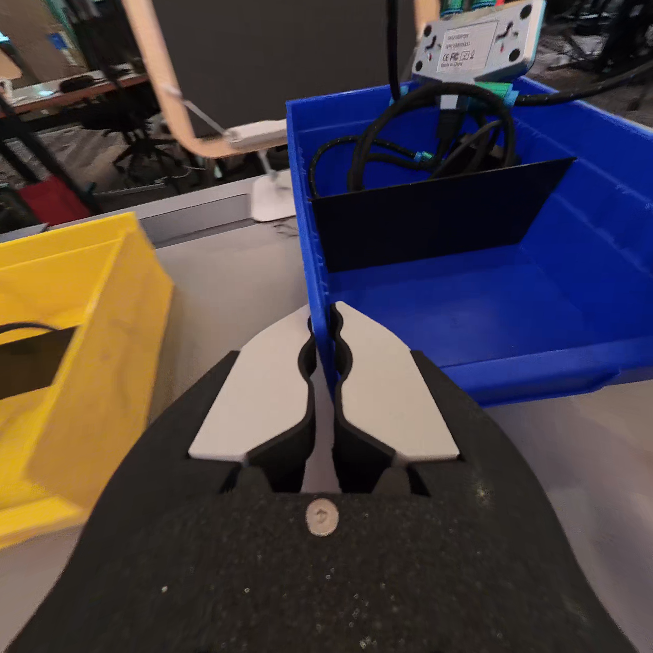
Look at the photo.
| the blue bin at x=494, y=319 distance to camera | 8.4 inches |
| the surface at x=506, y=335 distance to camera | 8.1 inches |
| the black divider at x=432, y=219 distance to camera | 8.8 inches |
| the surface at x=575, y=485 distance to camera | 7.5 inches |
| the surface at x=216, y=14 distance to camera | 11.8 inches |
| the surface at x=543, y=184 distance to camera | 8.2 inches |
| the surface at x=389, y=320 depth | 8.8 inches |
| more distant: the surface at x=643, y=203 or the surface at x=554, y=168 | The surface at x=554, y=168 |
